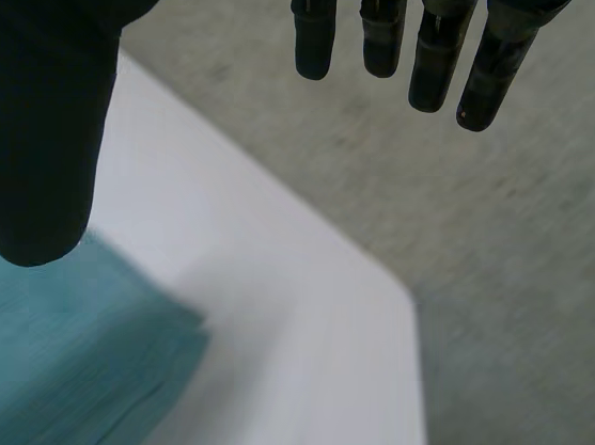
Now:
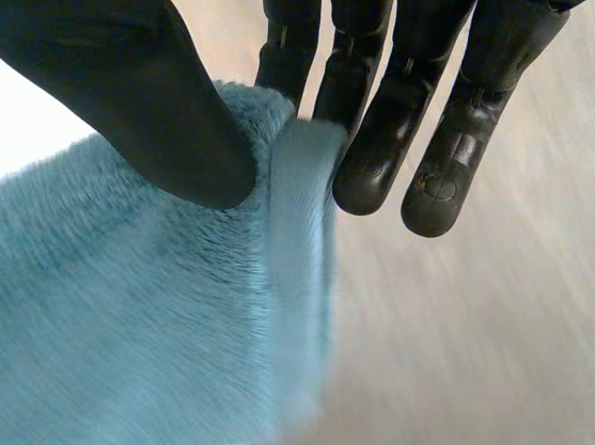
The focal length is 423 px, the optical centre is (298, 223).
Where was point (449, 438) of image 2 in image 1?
out of view
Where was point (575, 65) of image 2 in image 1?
out of view
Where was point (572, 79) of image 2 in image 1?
out of view
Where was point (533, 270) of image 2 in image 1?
out of view
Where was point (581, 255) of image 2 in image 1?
out of view
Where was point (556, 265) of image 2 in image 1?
out of view
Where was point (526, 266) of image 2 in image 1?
out of view
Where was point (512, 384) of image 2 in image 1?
out of view
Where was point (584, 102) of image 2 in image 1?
out of view
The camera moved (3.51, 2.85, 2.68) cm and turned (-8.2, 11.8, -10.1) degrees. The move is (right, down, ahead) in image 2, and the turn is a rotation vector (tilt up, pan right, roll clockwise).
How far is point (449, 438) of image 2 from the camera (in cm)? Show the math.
Same point in image 1: out of view, so can't triangulate
Depth by eye: about 70.5 cm
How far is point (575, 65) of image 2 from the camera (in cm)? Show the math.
Same point in image 1: out of view, so can't triangulate
Depth by eye: about 53.3 cm
